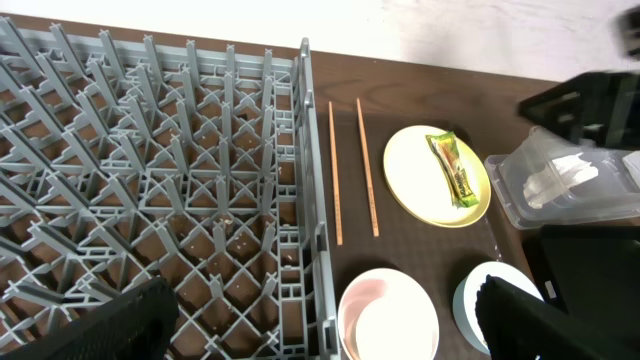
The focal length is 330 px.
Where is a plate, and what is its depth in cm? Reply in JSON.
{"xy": [416, 180], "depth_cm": 52.1}
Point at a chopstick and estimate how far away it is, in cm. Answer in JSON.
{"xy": [361, 123], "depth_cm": 54.5}
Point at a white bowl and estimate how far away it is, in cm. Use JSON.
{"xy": [387, 318], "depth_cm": 40.1}
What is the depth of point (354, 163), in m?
0.511
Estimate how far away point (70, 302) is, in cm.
33.4
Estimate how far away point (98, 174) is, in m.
0.404
